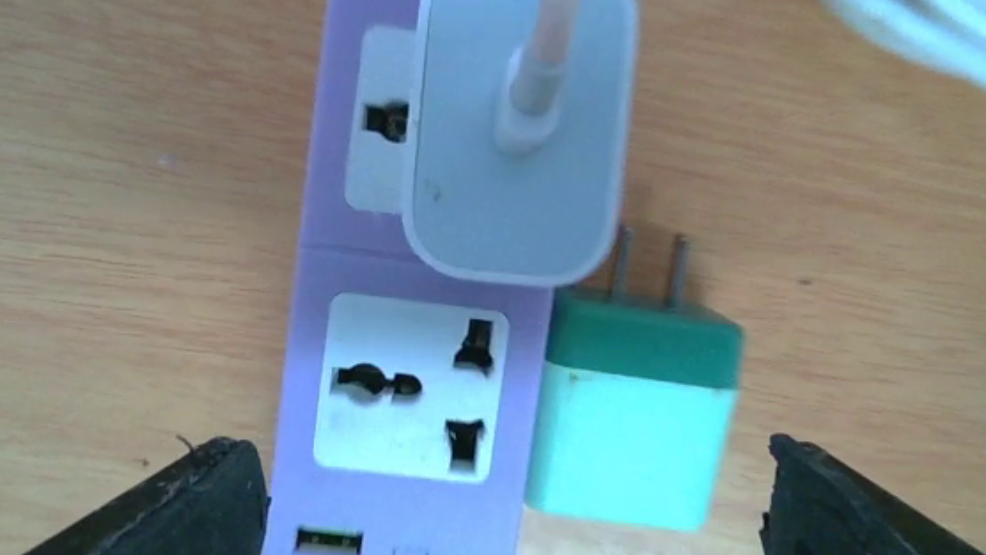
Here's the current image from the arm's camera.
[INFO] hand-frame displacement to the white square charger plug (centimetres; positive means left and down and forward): (-0.1, -4.9, 1.3)
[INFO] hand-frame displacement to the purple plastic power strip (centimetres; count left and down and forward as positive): (2.9, -1.2, 4.3)
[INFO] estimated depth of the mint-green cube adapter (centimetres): 13.9
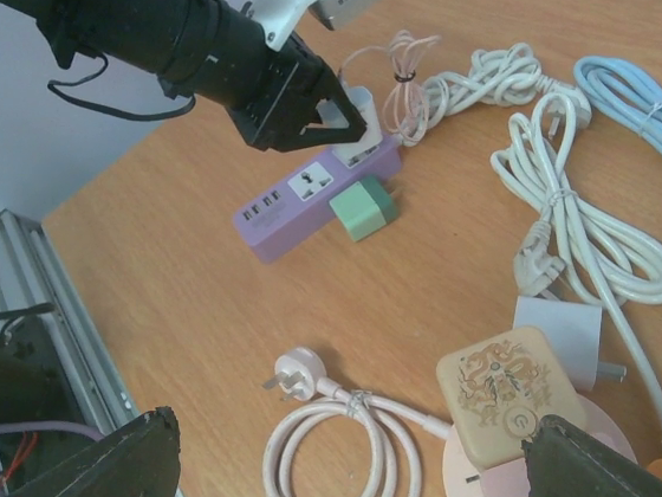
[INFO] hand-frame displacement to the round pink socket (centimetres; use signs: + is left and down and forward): (-6.2, 14.4, 10.7)
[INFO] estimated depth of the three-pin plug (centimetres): 32.5
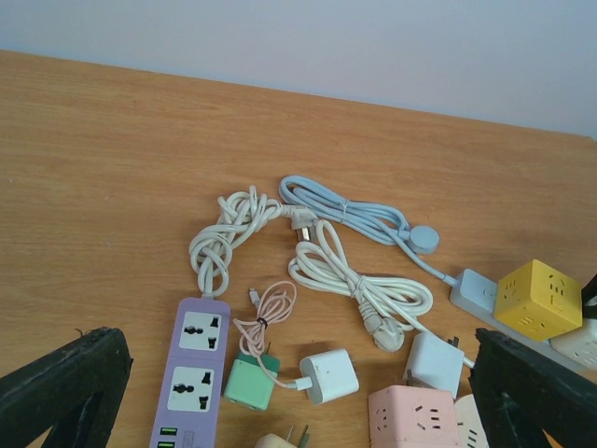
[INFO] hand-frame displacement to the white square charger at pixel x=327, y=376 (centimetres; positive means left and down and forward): (-2.6, 20.2, 16.8)
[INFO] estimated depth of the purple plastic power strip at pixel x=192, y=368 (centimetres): 31.3
